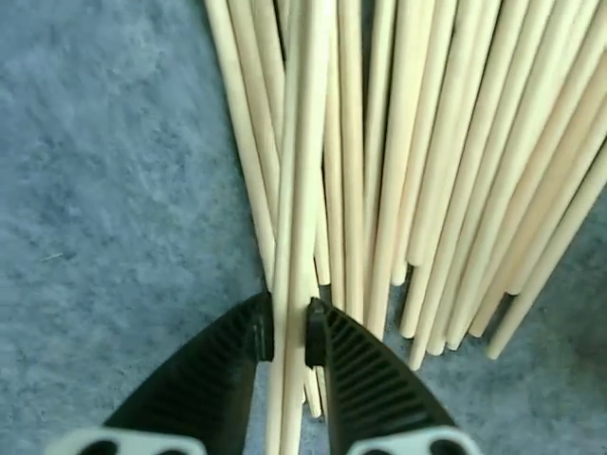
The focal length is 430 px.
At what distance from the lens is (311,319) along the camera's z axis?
0.377 ft

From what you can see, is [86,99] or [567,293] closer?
[86,99]

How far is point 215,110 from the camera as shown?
4.85 inches

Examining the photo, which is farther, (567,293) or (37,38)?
(567,293)

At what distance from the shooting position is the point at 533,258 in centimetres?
13.7

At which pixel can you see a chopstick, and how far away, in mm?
(302, 191), 108 mm

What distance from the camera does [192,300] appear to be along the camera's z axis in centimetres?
14.6

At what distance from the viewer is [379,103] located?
116mm

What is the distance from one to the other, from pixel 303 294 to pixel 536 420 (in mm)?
116

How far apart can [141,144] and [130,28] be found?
3.1 centimetres

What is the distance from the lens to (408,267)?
141 mm

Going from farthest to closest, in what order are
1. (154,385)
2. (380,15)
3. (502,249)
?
(502,249), (380,15), (154,385)

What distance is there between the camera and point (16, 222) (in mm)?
133

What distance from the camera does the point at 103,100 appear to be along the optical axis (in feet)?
0.399

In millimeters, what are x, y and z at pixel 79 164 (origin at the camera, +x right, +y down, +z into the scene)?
(-70, -19, 127)

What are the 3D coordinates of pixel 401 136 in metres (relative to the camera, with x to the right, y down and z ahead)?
(0.024, -0.025, 0.117)

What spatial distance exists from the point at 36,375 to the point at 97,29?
0.125 meters

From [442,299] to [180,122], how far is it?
100 mm
